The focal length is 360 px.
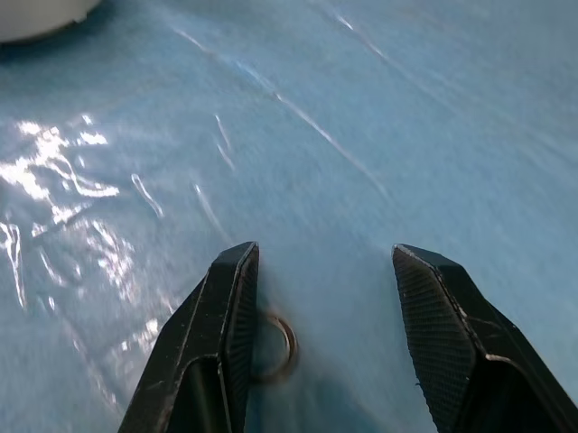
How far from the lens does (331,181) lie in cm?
13.6

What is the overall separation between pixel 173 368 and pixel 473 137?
5.89 inches

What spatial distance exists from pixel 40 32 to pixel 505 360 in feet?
0.647

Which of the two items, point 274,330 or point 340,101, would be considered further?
point 340,101

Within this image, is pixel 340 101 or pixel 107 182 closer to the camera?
pixel 107 182

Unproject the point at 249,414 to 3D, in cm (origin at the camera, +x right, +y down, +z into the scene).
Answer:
(-0.9, 5.0, 9.1)

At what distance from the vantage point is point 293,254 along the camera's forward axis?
0.118 meters

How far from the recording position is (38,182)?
0.409 feet

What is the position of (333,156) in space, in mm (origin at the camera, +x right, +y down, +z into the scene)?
(19, -25, 142)

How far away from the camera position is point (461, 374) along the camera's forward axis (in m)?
0.065

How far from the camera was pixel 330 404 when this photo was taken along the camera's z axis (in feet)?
0.304

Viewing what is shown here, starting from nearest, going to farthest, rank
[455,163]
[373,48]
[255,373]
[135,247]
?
1. [255,373]
2. [135,247]
3. [455,163]
4. [373,48]

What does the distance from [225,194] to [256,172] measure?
0.015m

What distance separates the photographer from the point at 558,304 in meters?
0.116

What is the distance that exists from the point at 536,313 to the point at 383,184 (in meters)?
0.066

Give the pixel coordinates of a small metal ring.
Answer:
(274, 348)

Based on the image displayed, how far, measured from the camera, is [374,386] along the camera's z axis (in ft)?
0.313

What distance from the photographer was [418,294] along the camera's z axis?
3.36 inches
